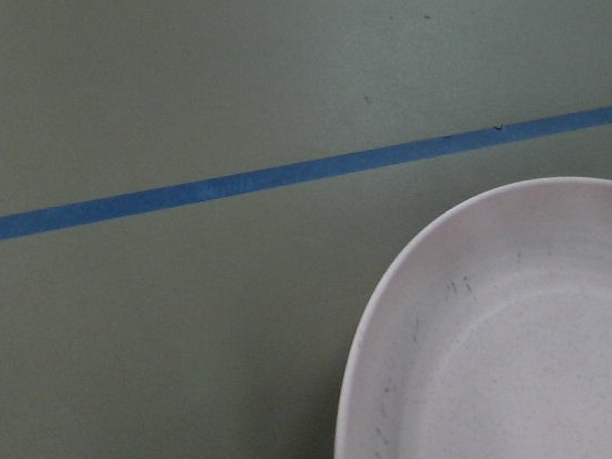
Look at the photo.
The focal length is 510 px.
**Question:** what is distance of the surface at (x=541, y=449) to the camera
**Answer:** About 195 millimetres

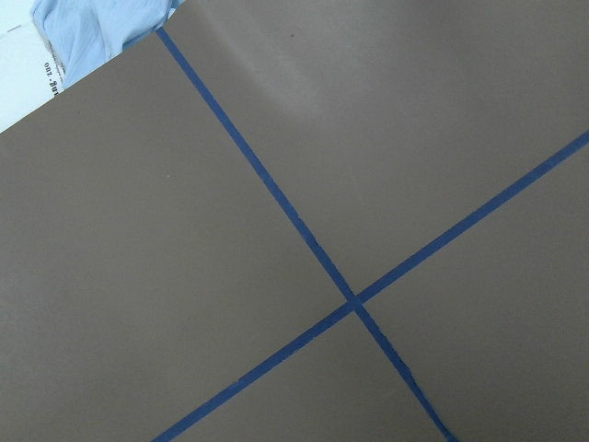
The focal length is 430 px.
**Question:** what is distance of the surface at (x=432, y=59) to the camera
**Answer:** About 460 millimetres

